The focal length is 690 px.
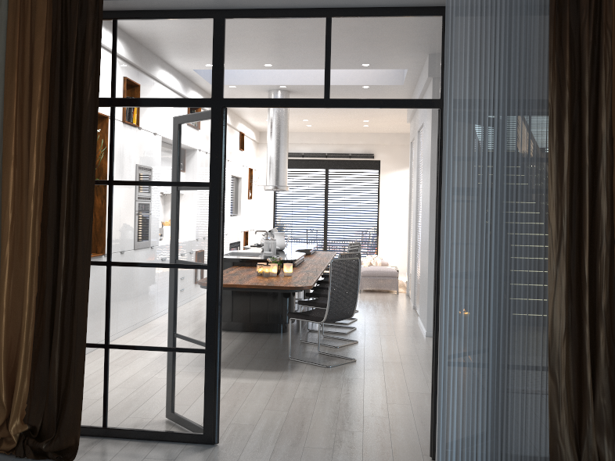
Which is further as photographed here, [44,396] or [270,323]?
[270,323]

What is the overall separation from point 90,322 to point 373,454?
194cm

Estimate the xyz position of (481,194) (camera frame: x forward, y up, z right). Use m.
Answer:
(3.91, 0.20, 0.97)

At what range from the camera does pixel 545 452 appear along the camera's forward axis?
3881mm

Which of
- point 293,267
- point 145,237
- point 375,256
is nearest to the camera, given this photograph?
point 145,237

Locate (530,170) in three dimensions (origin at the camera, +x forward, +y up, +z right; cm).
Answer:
(385, 33, 122)

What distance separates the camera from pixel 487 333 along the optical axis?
392cm

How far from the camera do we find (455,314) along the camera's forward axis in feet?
12.9

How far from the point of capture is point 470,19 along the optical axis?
388 cm

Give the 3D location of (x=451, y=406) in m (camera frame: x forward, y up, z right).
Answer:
(3.93, -0.98, 0.80)

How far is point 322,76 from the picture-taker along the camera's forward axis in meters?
4.20

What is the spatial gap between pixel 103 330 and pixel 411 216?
8148 mm

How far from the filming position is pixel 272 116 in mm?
10847

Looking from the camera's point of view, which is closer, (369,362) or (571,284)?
(571,284)

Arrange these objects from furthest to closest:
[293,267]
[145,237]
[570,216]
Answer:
[293,267] > [145,237] > [570,216]

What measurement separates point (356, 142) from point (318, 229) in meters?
2.31

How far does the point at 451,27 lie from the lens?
390 centimetres

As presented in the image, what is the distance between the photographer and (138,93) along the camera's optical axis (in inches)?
170

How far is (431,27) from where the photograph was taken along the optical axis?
13.6 ft

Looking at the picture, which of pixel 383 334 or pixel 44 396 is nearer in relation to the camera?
pixel 44 396

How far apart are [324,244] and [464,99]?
43.0 feet

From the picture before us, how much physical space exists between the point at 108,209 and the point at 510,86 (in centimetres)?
252

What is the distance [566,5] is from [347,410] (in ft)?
10.2
